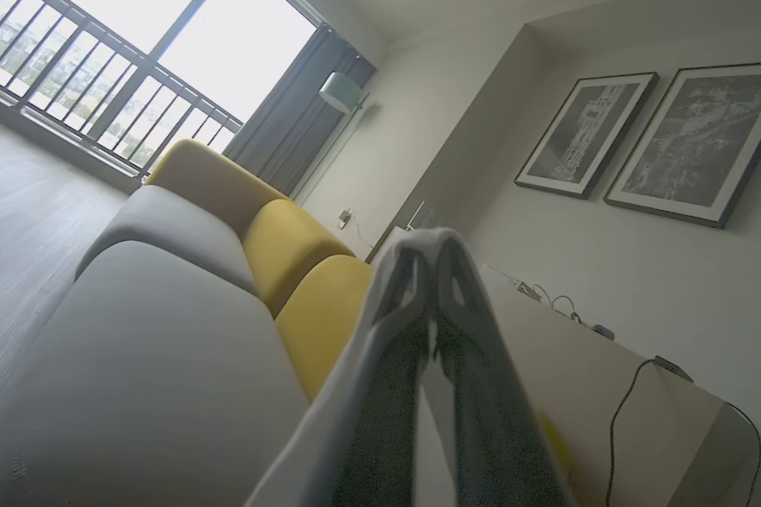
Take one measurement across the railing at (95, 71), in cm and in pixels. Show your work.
Real span ≈ 79.4 cm
Edges: (58, 126), (120, 37)
Apparent span = √((120 - 58)² + (126 - 37)²) = 108 px
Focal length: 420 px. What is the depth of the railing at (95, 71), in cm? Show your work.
Distance = focal length × real span / apparent span = 420 × 79.4 / 108 = 308.8 cm
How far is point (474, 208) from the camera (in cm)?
213.0
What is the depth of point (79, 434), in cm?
53.7
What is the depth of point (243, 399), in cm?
84.7
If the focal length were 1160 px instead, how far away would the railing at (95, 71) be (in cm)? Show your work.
Distance = focal length × real span / apparent span = 1160 × 79.4 / 108 = 852.8 cm
